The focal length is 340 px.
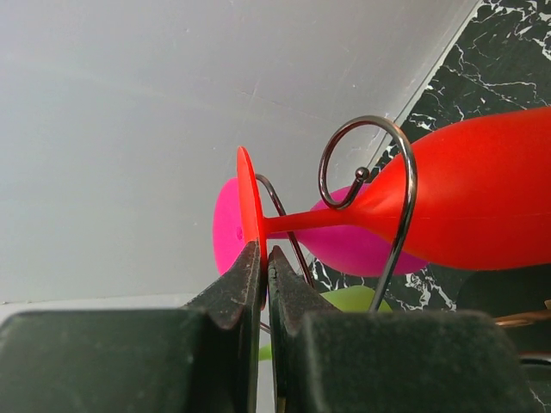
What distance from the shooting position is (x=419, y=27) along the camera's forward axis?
0.46m

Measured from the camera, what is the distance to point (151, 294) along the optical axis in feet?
2.12

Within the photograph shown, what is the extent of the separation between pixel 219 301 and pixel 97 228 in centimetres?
49.5

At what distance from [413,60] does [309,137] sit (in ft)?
0.61

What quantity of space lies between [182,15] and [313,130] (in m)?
0.24

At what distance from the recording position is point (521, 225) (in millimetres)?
141

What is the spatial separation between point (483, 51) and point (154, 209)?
1.661ft

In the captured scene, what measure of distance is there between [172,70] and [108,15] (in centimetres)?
8.4

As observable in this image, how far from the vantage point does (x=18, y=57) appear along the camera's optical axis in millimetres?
347

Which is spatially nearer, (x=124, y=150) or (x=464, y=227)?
(x=464, y=227)

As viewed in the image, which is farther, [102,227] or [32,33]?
[102,227]

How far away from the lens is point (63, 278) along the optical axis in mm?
543

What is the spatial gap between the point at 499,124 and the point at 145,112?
387mm

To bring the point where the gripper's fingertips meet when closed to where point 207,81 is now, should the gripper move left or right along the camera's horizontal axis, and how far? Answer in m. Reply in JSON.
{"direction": "left", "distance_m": 0.077}

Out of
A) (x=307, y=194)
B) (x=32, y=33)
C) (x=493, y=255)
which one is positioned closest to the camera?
(x=493, y=255)

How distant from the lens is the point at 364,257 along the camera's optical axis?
24.4cm

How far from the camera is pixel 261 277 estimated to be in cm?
12.0

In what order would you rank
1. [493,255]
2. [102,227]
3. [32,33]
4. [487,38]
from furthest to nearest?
1. [102,227]
2. [487,38]
3. [32,33]
4. [493,255]

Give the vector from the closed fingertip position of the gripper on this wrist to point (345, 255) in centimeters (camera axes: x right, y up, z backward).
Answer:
(5.8, -1.5, -9.7)

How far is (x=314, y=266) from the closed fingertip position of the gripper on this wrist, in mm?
553

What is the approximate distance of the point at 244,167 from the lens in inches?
5.84

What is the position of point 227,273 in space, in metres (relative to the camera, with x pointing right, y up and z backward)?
(-0.013, -0.020, -0.105)

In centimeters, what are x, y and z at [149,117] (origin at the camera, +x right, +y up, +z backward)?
(-15.4, 11.7, -43.1)

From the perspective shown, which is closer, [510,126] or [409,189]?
[409,189]

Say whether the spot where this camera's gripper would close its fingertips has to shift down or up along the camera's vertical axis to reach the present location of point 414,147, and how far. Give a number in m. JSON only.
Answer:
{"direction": "up", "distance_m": 0.048}

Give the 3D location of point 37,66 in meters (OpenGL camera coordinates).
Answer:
(-0.249, 0.153, -0.358)

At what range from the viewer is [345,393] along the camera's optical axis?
0.03 meters
